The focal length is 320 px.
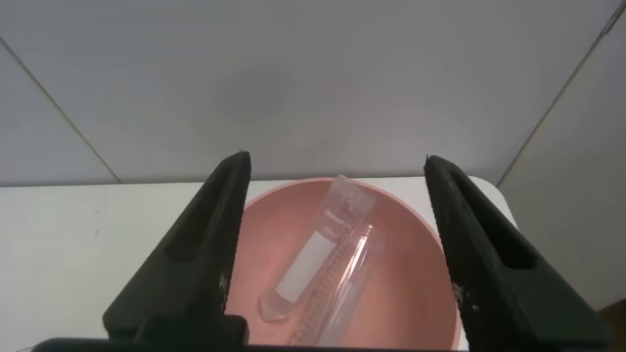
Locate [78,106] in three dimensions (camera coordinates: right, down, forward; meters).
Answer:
(-0.187, -0.059, 0.254)

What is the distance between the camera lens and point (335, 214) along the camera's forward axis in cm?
23.9

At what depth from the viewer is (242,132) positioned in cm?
27.8

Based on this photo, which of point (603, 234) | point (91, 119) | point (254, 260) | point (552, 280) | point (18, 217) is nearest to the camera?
point (552, 280)

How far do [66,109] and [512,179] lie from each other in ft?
1.377

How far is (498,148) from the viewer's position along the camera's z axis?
11.67 inches

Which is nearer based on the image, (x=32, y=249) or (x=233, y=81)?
(x=233, y=81)

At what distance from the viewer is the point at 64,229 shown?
0.968 ft

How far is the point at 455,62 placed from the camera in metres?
0.227

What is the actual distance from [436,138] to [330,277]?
0.155 m

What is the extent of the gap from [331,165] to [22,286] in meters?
0.284

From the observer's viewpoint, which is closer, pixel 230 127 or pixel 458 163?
pixel 230 127

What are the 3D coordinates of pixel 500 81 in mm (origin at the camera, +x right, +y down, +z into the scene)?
(145, -75, 240)

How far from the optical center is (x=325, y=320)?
22.6 cm

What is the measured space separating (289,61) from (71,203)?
0.863ft

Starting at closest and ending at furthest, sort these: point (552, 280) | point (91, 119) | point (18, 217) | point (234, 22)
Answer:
point (552, 280) < point (234, 22) < point (91, 119) < point (18, 217)

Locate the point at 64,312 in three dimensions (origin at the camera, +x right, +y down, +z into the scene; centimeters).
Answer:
(-19.4, 10.5, 24.7)

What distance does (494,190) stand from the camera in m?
0.306

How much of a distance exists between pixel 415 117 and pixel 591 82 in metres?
0.130

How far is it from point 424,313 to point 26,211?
37.2cm

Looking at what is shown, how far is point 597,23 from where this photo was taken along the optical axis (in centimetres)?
20.7

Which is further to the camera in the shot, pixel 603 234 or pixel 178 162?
pixel 603 234

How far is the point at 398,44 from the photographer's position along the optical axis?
8.51 inches
